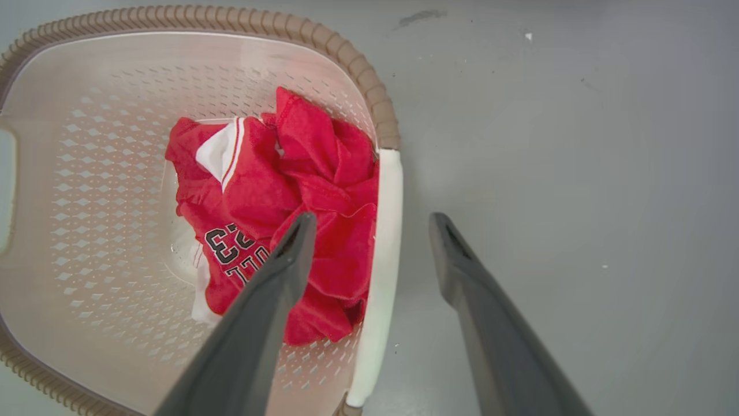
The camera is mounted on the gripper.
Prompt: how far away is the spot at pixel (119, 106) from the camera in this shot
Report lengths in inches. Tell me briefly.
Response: Roughly 11 inches.

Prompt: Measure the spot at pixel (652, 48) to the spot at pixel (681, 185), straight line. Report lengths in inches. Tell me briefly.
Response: About 5 inches, straight-line.

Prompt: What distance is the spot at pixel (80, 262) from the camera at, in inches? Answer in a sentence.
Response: The camera is 10 inches from the spot at pixel (80, 262).

